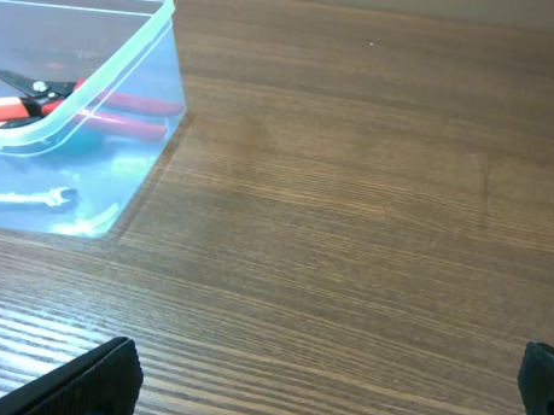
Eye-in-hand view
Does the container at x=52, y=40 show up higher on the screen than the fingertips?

yes

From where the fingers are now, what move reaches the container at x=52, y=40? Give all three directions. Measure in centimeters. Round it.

left 25, up 7 and forward 30

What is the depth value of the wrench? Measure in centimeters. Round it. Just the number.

26

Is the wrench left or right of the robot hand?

left

